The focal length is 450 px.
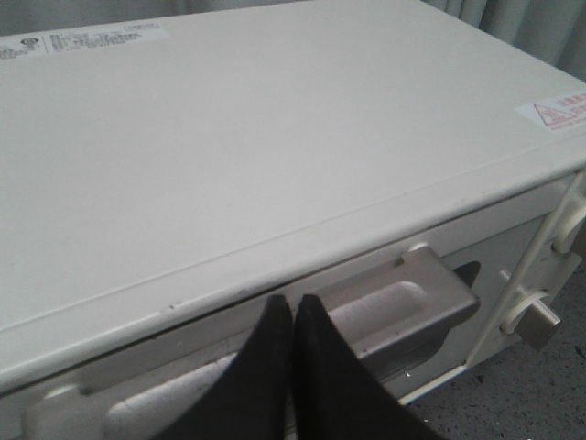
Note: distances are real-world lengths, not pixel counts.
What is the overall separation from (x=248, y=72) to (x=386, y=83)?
0.066m

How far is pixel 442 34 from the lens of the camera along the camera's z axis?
0.858ft

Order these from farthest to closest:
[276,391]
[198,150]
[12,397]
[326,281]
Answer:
[198,150], [326,281], [12,397], [276,391]

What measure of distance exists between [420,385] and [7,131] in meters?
0.253

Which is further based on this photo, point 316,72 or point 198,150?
point 316,72

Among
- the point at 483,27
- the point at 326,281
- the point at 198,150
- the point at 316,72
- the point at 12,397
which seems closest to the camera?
the point at 12,397

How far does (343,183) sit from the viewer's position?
6.18 inches

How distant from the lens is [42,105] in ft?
0.613

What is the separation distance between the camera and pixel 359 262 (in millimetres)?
145

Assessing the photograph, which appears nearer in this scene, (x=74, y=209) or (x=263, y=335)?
(x=263, y=335)

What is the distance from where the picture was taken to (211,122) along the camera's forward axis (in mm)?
183

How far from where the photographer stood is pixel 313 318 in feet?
0.321

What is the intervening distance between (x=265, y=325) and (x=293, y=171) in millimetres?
76

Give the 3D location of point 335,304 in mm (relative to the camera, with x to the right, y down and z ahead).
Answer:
(13, 31, 135)

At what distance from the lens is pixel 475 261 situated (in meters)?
0.196

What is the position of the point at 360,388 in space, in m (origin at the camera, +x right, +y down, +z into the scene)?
(0.011, 0.030, 0.073)

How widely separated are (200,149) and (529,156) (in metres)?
0.125

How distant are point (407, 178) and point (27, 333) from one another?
123mm

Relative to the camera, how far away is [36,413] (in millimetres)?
111

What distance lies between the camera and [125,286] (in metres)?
0.121

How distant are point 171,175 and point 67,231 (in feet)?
0.123

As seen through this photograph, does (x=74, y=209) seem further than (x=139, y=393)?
Yes

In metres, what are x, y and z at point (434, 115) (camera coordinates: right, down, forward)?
(0.060, -0.037, 0.194)
